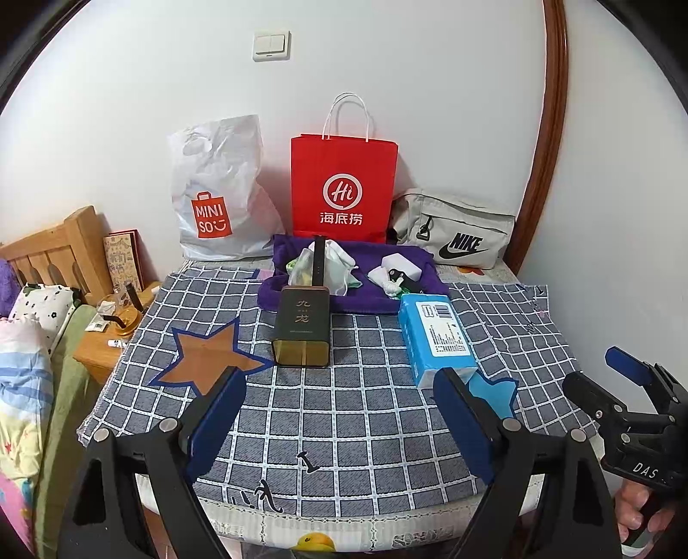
Operator: At what distance from the camera does the brown star at pixel (206, 354) appear? No need to be exact. Tell me briefly.
Robot: That's 37 cm.
Operator: I need the actual distance from the brown star at pixel (206, 354) to the red paper bag at pixel (344, 184), not the on-screen one. No need to be exact. Tell me briefly.
Robot: Looks like 43 cm.
Operator: I want to know how far the grey Nike pouch at pixel (455, 232) is from the camera. No need to be exact. Tell me briefly.
Robot: Somewhere near 59 cm.
Operator: What margin of depth does the white Miniso bag at pixel (214, 193) have over the dark green box at pixel (303, 324)? No need to be exact. Tell me briefly.
Robot: About 8 cm further away.
Operator: the blue tissue pack at pixel (437, 336) further from lens than the red paper bag at pixel (344, 184)
Robot: nope
Operator: Can you tell how far the checked cloth at pixel (344, 413) is from the camera? No need to be exact. Tell me briefly.
Robot: Approximately 33 cm.
Operator: the depth at the purple towel at pixel (356, 296)? No need to be exact. Tell me briefly.
Robot: 51 cm, roughly.
Operator: checking depth order, the point at (499, 299) or the point at (225, 348) nearer the camera? Tell me briefly.
Robot: The point at (225, 348) is nearer.
